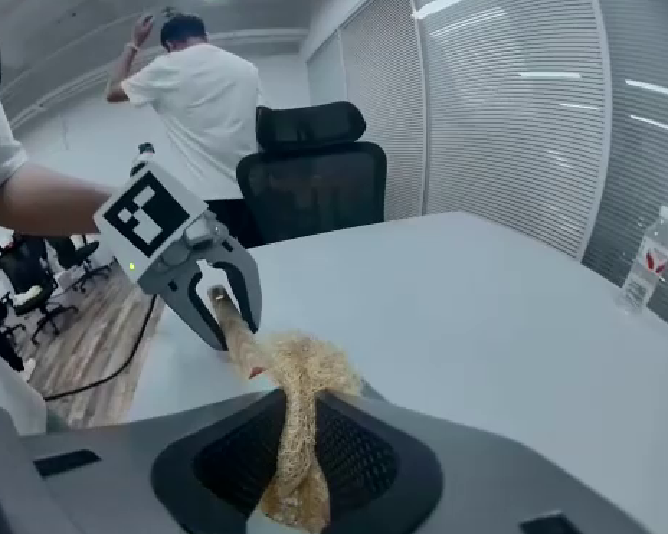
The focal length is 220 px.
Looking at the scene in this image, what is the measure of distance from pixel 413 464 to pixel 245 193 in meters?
0.70

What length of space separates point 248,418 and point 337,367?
0.06m

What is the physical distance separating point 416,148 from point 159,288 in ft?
5.50

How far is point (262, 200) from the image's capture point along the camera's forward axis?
63.0cm

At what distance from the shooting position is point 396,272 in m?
0.43

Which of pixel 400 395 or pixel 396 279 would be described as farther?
pixel 396 279

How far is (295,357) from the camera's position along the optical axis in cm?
11.0

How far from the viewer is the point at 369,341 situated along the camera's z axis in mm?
278

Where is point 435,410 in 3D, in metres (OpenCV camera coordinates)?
(0.108, 0.143, 0.188)

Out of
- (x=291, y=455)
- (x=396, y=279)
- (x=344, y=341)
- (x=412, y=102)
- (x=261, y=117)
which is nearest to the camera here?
(x=291, y=455)

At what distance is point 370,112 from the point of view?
1713mm

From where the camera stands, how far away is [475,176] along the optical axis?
110.4cm

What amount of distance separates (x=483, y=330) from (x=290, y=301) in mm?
302

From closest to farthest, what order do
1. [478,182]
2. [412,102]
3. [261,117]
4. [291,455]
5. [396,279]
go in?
[291,455], [396,279], [261,117], [478,182], [412,102]

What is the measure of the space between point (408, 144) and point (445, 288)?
1474mm

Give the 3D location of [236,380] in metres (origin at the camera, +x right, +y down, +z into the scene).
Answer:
(-0.115, 0.136, 0.223)

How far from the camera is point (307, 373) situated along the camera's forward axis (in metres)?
0.11

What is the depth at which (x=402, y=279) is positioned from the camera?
0.41 meters

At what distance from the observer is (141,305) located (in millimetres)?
1482

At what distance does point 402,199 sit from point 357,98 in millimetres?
1059

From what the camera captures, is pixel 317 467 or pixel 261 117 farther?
pixel 261 117

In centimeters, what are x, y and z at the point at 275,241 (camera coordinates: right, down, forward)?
(-18.4, -8.5, 67.8)

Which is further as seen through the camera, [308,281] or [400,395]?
[308,281]
